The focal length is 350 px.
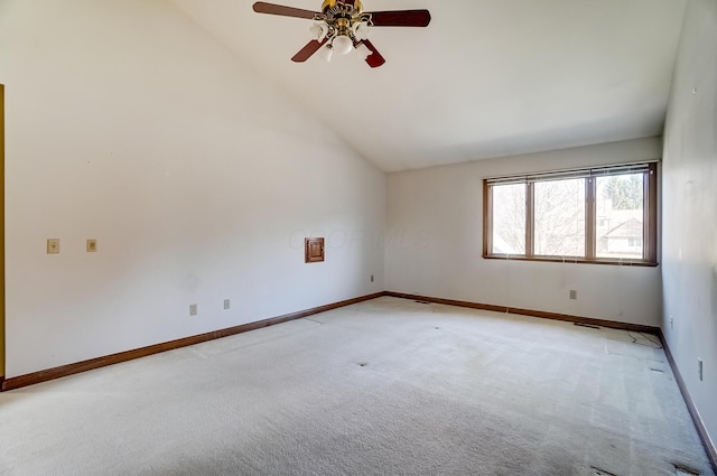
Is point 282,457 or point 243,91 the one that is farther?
point 243,91

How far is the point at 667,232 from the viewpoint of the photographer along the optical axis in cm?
354

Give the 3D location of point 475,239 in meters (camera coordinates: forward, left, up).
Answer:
(5.56, -1.89, -0.02)

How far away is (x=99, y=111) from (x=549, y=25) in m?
4.02

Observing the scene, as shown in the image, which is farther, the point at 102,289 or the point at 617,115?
the point at 617,115

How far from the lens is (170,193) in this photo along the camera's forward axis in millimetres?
3629

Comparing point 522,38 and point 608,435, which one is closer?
point 608,435

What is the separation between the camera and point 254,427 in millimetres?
2170

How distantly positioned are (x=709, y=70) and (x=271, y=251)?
4.25 meters

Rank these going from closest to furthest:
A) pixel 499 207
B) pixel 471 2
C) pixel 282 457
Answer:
1. pixel 282 457
2. pixel 471 2
3. pixel 499 207

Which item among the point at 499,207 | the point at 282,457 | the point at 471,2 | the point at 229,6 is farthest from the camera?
the point at 499,207

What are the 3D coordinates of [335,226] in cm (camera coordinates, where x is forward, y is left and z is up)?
(559, 37, 18)

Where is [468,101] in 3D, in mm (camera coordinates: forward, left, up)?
(4094, -1308, 1621)

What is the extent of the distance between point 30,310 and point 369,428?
287cm

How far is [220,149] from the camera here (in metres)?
4.05

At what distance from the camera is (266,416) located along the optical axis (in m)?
2.30

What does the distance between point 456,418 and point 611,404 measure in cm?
117

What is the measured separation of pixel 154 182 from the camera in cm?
350

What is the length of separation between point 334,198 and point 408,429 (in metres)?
3.93

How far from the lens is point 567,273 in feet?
15.6

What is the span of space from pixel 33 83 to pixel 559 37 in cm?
441

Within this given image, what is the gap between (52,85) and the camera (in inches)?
114

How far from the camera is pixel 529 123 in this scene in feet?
14.0
